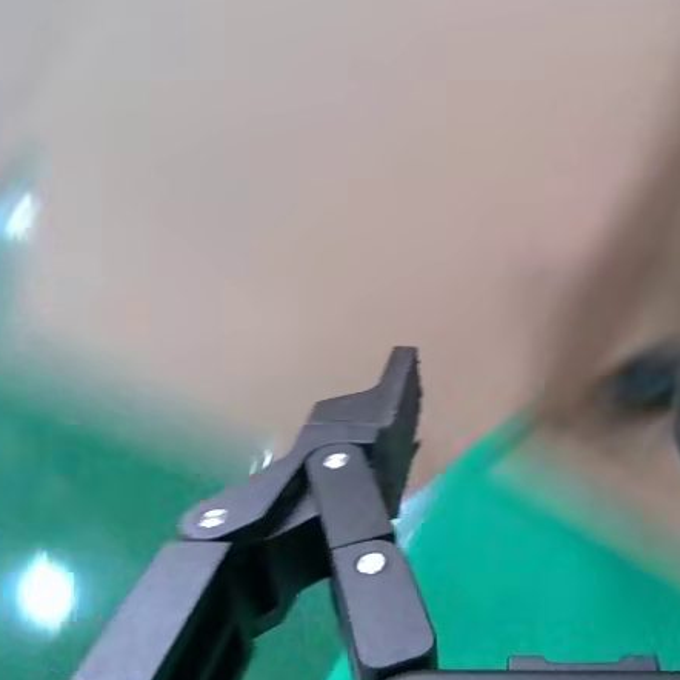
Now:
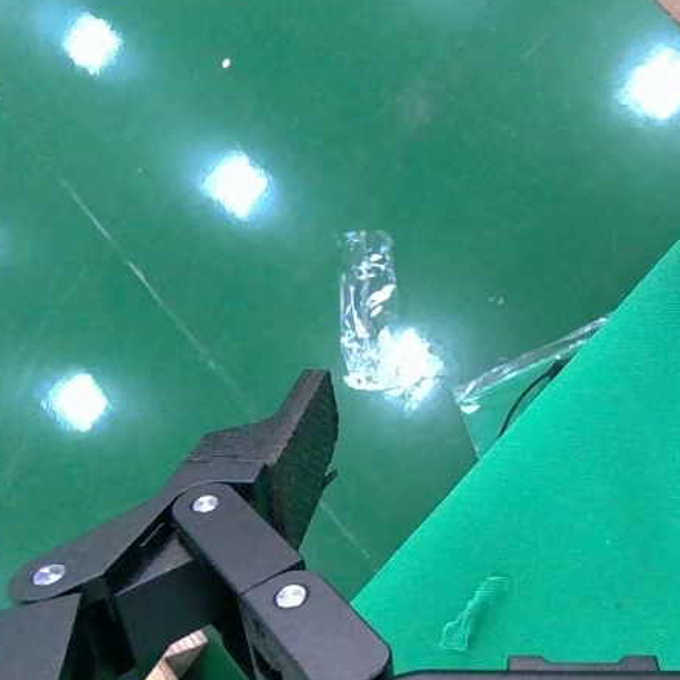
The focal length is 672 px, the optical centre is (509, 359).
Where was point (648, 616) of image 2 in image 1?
out of view
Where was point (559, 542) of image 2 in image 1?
out of view
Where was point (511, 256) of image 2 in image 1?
hidden
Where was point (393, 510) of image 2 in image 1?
out of view
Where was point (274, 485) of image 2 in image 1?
on the gripper
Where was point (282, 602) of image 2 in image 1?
on the gripper
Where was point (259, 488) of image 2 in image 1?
on the gripper
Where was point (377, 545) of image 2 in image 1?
out of view
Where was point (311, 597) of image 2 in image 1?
on the gripper
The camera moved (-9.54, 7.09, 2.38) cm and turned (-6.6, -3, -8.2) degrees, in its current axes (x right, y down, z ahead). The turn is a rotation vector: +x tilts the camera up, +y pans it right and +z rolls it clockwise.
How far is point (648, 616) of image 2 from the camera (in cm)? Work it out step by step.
Same point in image 1: out of view, so can't triangulate
Depth ~ 27.6 cm
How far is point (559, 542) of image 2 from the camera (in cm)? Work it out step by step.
Same point in image 1: out of view, so can't triangulate
Depth ~ 29.4 cm
